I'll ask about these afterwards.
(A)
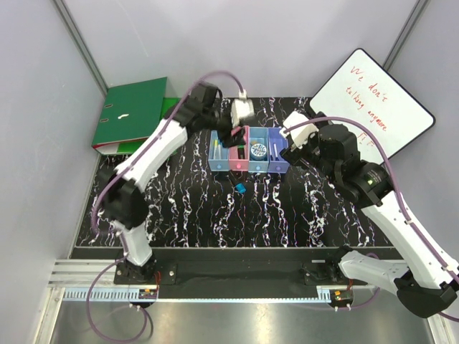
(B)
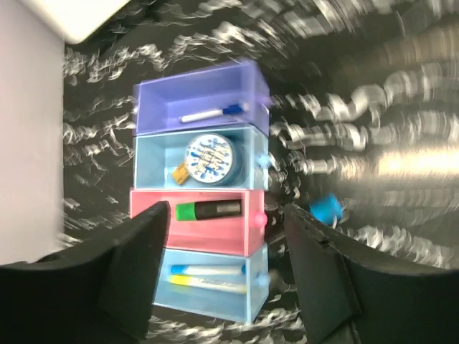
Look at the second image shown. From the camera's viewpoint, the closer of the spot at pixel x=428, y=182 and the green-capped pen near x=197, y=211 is the spot at pixel x=428, y=182.
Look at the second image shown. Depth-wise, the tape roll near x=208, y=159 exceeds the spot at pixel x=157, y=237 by 21.1 cm.
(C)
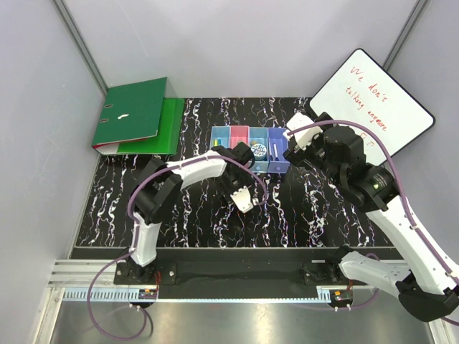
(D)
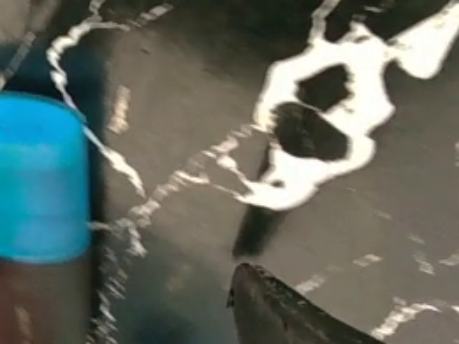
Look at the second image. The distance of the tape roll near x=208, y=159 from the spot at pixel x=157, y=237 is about 21.6 cm.
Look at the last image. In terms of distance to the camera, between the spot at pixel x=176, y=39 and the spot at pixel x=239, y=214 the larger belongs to the spot at pixel x=239, y=214.
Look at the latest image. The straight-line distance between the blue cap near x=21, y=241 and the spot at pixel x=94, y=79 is 3.6 cm.
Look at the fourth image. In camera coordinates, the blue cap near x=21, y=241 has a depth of 13.4 cm.
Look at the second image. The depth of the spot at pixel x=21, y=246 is 46.1 cm.
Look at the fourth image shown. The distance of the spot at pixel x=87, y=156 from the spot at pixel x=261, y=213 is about 3.8 cm.
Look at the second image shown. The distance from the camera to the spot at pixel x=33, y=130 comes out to 49.2 cm.
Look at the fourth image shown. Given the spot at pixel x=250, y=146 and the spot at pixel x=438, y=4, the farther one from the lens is the spot at pixel x=250, y=146.
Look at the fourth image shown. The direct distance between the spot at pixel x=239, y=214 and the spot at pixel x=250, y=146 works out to 1.9 cm.
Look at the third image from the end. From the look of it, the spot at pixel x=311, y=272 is 10.4 cm from the camera.
